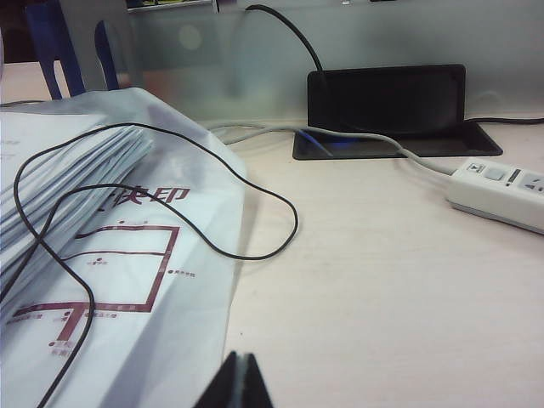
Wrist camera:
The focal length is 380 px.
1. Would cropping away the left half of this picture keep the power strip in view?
Yes
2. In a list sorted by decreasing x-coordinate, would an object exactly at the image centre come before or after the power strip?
After
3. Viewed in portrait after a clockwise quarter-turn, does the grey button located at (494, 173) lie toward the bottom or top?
Bottom
